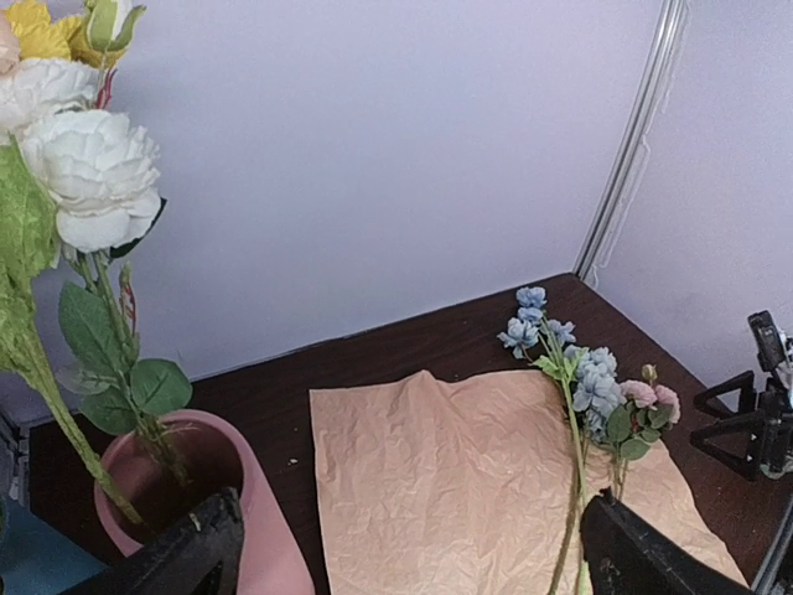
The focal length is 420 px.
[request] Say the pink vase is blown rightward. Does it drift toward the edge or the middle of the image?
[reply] the middle
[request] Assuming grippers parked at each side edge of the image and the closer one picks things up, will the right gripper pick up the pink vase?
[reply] no
